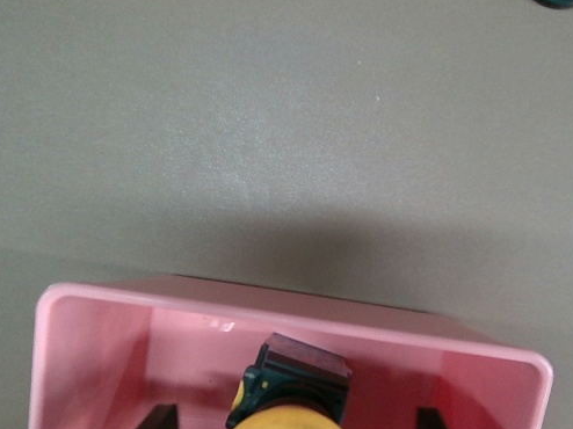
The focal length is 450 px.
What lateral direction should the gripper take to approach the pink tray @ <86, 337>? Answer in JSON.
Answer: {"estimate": "left"}
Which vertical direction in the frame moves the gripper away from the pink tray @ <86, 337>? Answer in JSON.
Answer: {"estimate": "down"}
